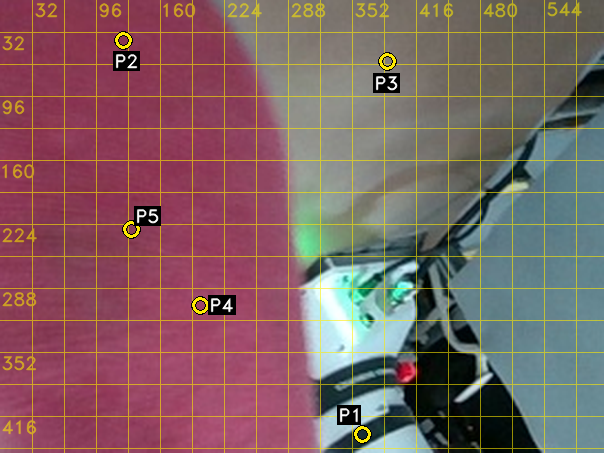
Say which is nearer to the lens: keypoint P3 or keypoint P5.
keypoint P5

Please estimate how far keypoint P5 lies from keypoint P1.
~75 cm

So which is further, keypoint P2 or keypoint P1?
keypoint P1

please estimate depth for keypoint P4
~23 cm

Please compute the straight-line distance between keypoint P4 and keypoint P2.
~8 cm

